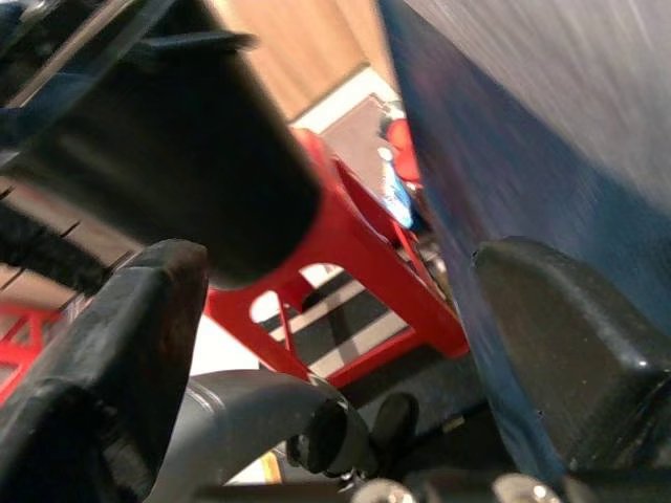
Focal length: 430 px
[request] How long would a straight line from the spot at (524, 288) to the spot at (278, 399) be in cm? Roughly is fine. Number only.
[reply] 39
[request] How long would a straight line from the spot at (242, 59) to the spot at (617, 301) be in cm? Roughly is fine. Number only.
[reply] 42
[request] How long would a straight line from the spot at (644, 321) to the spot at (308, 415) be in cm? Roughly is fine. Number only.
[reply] 46
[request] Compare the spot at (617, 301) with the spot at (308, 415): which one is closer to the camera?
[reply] spot at (617, 301)
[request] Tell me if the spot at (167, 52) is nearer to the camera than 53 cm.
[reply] yes
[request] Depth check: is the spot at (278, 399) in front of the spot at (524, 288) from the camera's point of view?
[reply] no
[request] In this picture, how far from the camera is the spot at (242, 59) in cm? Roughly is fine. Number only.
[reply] 42
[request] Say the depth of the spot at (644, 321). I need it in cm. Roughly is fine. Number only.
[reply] 6
